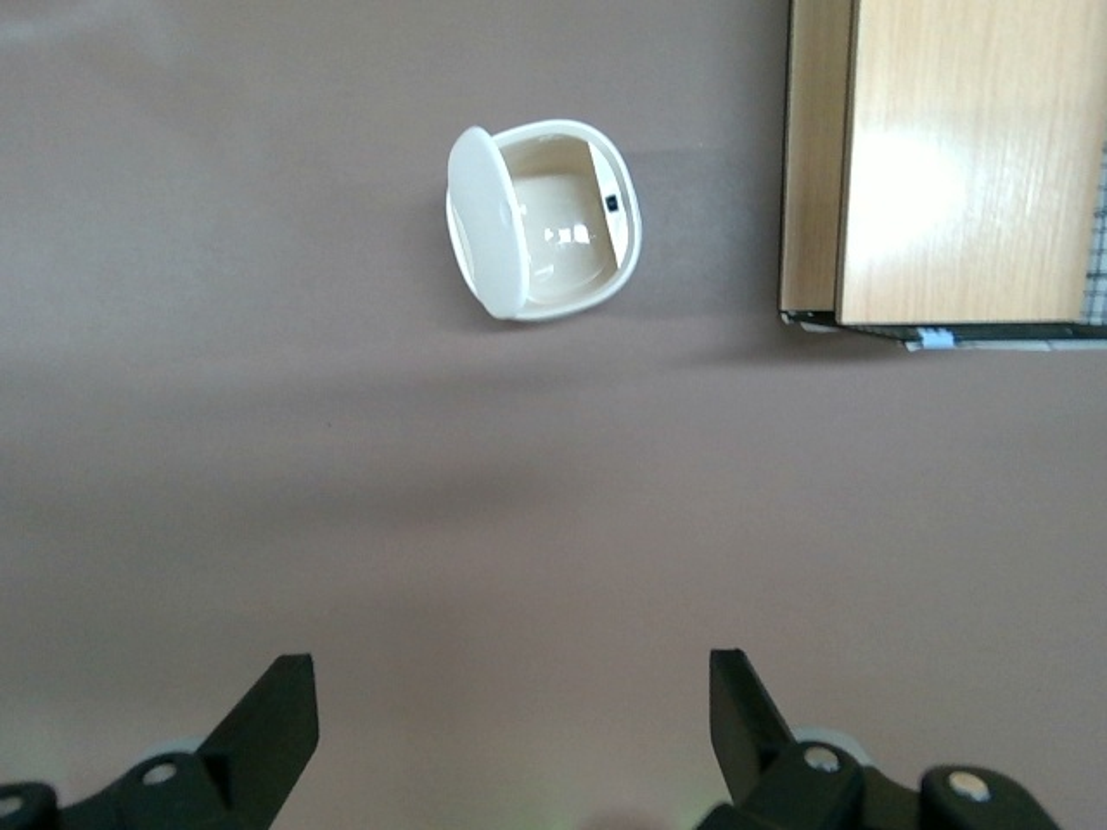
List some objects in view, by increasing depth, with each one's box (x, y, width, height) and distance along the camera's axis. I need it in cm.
light wooden box: [780, 0, 327, 334]; 41.2 cm
white plastic container: [446, 119, 196, 203]; 54.7 cm

